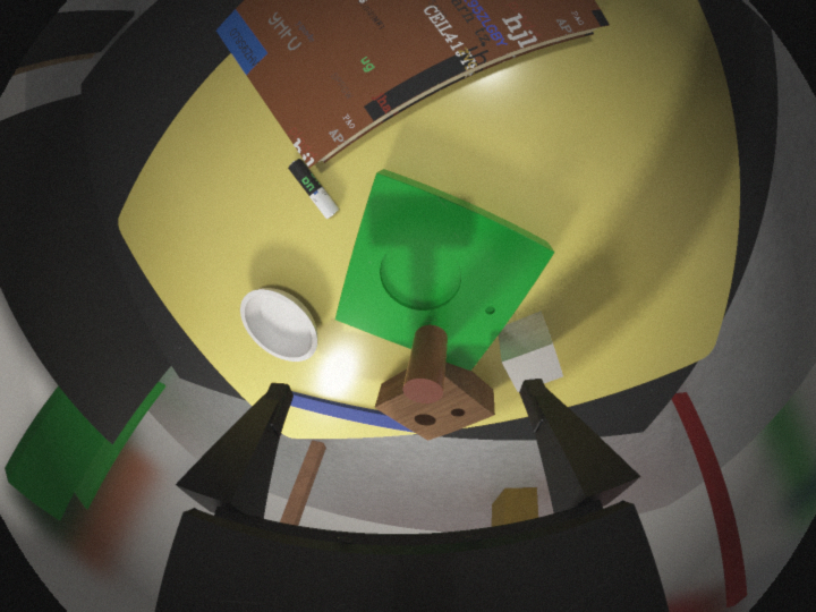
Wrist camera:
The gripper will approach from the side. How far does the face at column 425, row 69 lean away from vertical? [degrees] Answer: 90 deg
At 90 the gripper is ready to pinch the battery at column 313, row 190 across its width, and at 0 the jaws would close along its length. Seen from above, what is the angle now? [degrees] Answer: 56 deg
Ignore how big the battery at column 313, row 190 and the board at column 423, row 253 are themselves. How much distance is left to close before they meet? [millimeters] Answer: 19mm
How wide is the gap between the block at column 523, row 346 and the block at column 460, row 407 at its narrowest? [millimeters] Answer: 37mm
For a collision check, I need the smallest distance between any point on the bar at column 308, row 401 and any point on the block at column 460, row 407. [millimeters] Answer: 6mm
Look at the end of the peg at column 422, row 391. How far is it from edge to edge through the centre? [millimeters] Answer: 24mm
